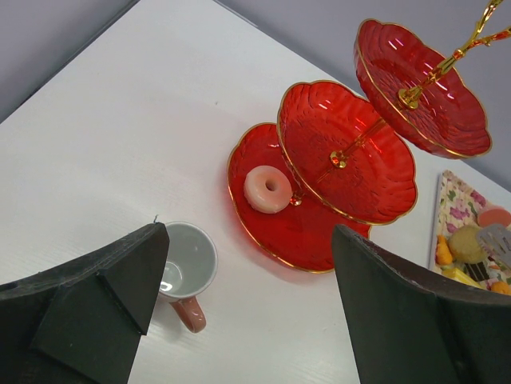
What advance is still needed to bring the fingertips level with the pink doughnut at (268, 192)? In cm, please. ~18.5 cm
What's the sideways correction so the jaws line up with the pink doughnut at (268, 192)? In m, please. 0.015 m right
